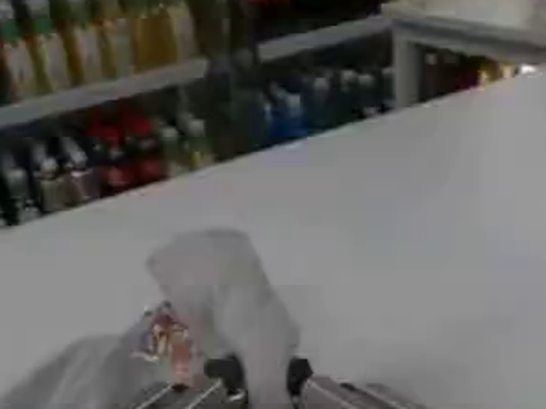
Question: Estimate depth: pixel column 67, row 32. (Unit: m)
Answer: 1.27 m.

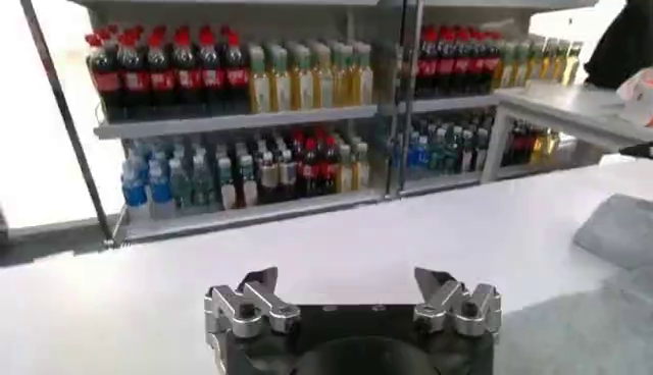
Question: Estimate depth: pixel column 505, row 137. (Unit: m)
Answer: 1.22 m.

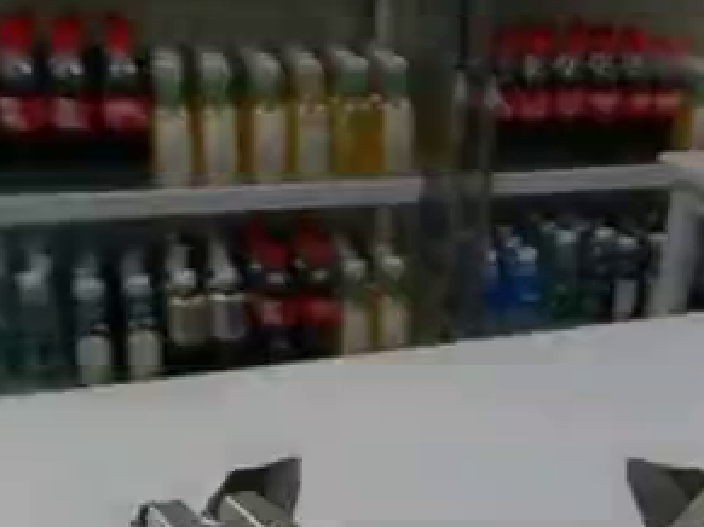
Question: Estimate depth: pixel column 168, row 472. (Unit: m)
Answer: 0.46 m.

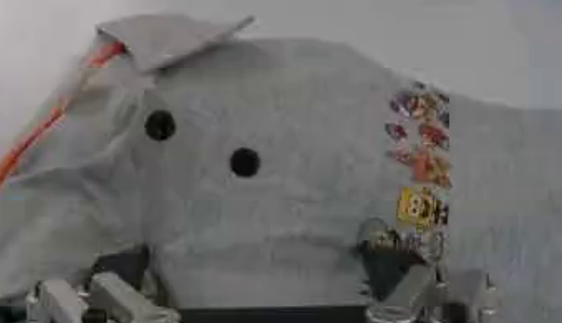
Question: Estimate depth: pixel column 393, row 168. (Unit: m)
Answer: 0.27 m.

